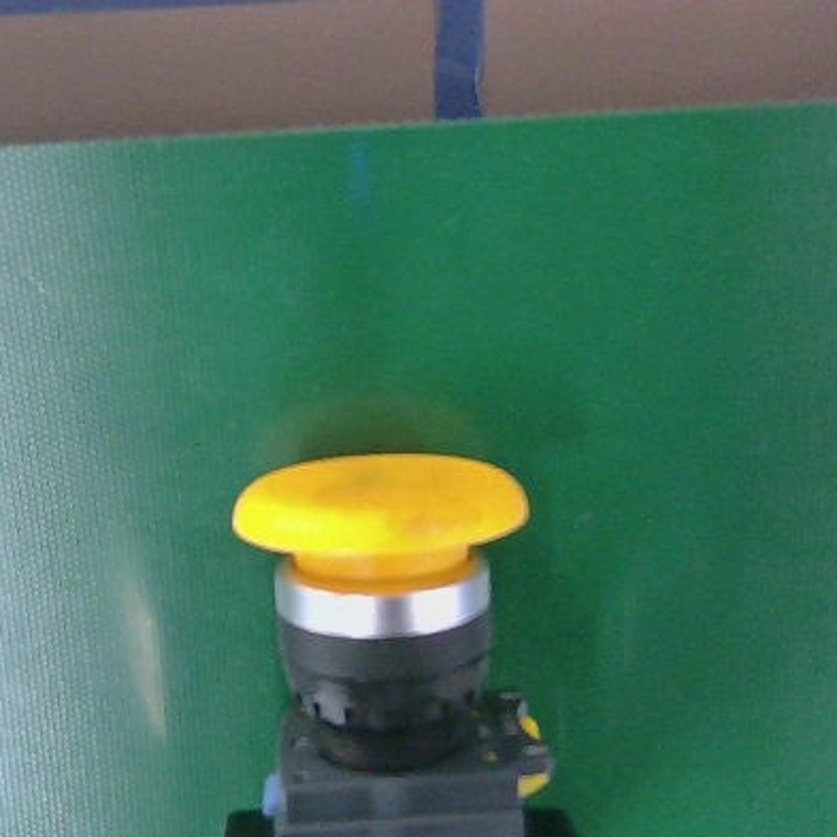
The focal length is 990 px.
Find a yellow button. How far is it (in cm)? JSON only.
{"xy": [363, 520], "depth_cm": 13.1}
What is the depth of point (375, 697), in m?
0.14
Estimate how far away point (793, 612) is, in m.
0.15
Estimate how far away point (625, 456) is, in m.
0.15
